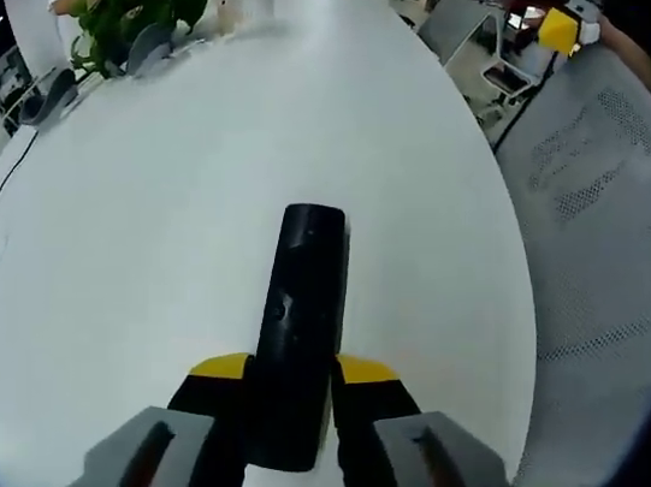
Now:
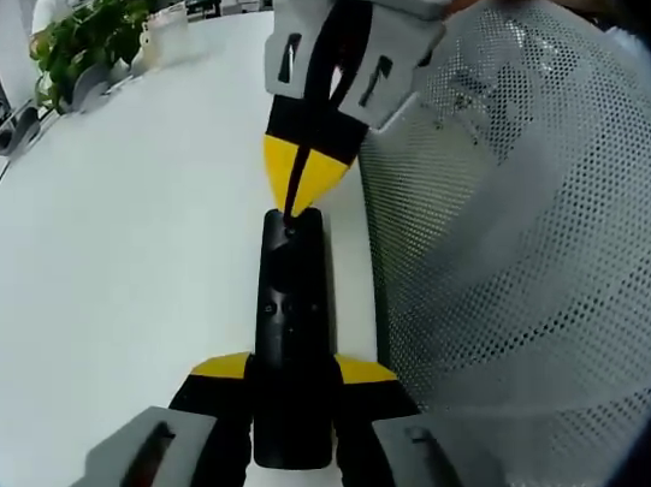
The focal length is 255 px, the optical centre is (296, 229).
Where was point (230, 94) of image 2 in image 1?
[354, 80]
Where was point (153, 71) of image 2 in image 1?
[227, 37]
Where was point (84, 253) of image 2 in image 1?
[214, 283]
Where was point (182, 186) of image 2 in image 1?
[356, 199]
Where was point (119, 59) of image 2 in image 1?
[178, 21]
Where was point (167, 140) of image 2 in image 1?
[301, 126]
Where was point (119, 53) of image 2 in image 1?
[178, 14]
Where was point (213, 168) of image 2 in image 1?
[386, 179]
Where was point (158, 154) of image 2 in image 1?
[296, 145]
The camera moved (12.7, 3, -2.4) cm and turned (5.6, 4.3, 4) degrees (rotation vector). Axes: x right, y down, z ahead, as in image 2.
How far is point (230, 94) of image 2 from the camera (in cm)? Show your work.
In image 1: (354, 80)
Lens distortion: too large to triangulate
Depth by eye ≈ 30.3 cm
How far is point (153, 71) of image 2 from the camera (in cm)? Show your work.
In image 1: (227, 37)
Lens distortion: too large to triangulate
Depth by eye ≈ 41.1 cm
